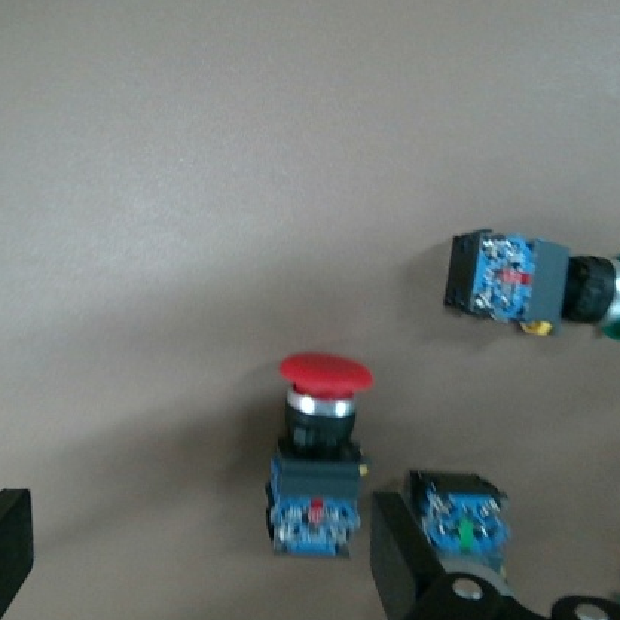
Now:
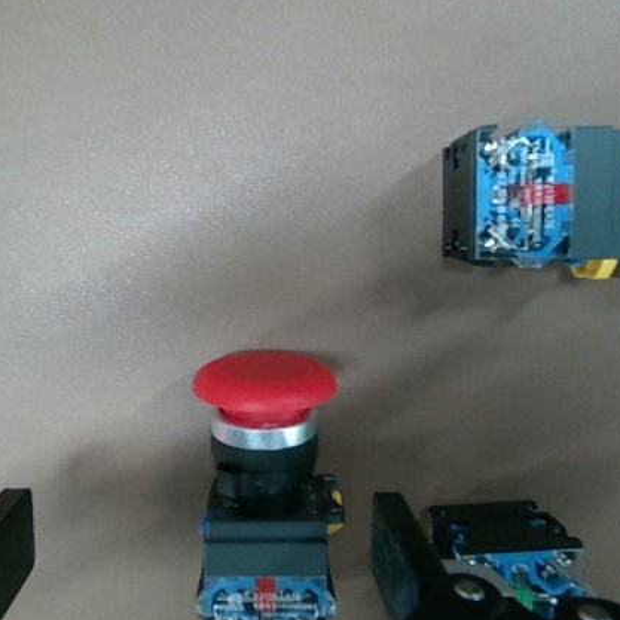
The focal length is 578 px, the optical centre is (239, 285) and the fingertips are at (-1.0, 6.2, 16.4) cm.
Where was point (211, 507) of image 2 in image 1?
[283, 451]
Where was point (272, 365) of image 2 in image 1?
[329, 363]
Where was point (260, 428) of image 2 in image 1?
[325, 401]
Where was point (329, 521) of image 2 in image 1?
[360, 465]
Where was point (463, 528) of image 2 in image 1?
[433, 482]
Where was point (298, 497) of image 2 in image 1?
[339, 451]
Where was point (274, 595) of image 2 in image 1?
[321, 511]
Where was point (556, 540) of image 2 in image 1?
[492, 495]
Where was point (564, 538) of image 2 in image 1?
[497, 494]
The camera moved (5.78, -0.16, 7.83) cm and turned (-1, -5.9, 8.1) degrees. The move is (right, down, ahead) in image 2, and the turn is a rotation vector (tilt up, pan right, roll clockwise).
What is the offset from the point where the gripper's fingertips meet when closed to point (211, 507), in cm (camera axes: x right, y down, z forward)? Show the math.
Same point in image 1: (283, 451)
Lens distortion: small
Corrected for the turn = (283, 451) rotated by (1, 5.9, -8.1) degrees = (366, 430)
Parallax in x = 366 - 211 = 155 px
Pixels from centre = 366 - 239 = 127 px
Depth = (focal length × move right - pixels from centre × move ahead) / parallax = (578 × 5.78 - 127 × 7.83) / 155 = (3340.84 - 994.41) / 155 = 2346.43 / 155 = 15.1 cm
Right of the camera = (x - centre x) × depth / focal length = (211 - 239) × 15.1 / 578 = -0.7 cm
Down from the camera = (y - centre y) × depth / focal length = (507 - 285) × 15.1 / 578 = 5.8 cm
From the fingertips = (right, down, depth) - fingertips = (-0.7, 5.8, 15.1) - (-1.0, 6.2, 16.4) = (0.3, -0.4, -1.3) cm
Between the fingers? yes
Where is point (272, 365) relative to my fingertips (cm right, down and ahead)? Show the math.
Same point in image 1: (329, 363)
Lens distortion: small
Corrected for the turn = (329, 363) rotated by (1, 5.9, -8.1) degrees = (400, 336)
Parallax in x = 400 - 272 = 128 px
Pixels from centre = 400 - 239 = 161 px
Depth = (focal length × move right - pixels from centre × move ahead) / parallax = (578 × 5.78 - 161 × 7.83) / 128 = (3340.84 - 1260.63) / 128 = 2080.21 / 128 = 16.3 cm
Right of the camera = (x - centre x) × depth / focal length = (272 - 239) × 16.3 / 578 = 0.9 cm
Down from the camera = (y - centre y) × depth / focal length = (365 - 285) × 16.3 / 578 = 2.3 cm
From the fingertips = (right, down, depth) - fingertips = (0.9, 2.3, 16.3) - (-1.0, 6.2, 16.4) = (1.9, -3.9, -0.1) cm
Between the fingers? no
